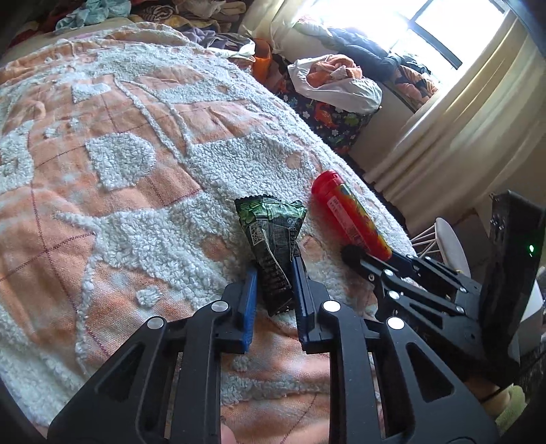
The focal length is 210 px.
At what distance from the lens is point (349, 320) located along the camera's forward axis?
0.219ft

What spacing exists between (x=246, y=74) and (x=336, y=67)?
775 millimetres

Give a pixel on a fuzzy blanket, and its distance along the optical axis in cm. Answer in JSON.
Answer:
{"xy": [137, 191], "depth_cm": 10.6}

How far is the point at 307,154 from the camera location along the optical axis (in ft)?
0.694

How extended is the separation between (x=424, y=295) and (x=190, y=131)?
20.5cm

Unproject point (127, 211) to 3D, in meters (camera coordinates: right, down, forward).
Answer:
(-0.080, -0.003, 0.096)

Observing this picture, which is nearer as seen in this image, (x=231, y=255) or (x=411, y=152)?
(x=231, y=255)

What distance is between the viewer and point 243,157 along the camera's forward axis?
16.8 cm

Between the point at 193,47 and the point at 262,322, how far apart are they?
0.457 meters

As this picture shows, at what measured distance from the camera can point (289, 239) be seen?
12.1 centimetres

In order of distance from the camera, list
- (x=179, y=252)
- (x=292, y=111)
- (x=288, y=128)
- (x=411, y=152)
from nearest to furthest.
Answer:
(x=179, y=252), (x=288, y=128), (x=292, y=111), (x=411, y=152)

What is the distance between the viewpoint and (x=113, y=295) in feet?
0.230

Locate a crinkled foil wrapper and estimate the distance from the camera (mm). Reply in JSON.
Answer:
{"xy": [271, 239], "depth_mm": 117}

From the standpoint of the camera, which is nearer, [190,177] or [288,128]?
[190,177]

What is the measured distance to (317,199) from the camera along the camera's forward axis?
0.181 meters

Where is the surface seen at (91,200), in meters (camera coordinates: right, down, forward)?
(-0.101, -0.009, 0.085)

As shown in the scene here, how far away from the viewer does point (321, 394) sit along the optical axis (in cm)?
9.1

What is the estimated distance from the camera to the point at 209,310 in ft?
0.240

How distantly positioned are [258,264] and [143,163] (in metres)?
0.099
